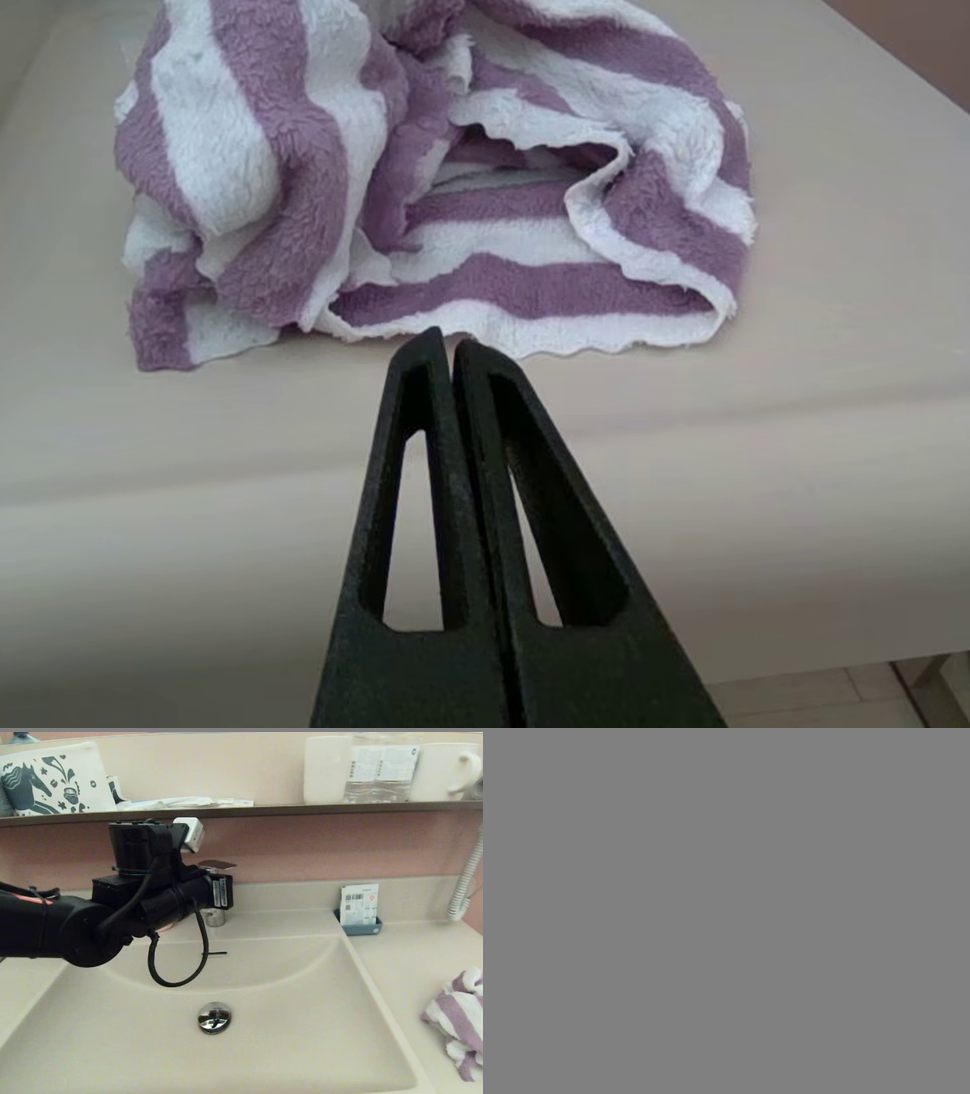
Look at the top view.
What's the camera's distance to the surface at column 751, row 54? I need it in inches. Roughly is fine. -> Approximately 15 in.
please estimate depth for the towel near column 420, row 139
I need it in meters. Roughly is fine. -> About 0.26 m from the camera.
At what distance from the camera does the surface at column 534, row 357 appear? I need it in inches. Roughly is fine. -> I'd estimate 10 in.
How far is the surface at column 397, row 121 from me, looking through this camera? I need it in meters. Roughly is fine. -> Roughly 0.26 m.
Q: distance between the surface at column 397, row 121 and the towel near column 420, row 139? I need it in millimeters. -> approx 9 mm
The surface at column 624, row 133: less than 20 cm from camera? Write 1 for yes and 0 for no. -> 0
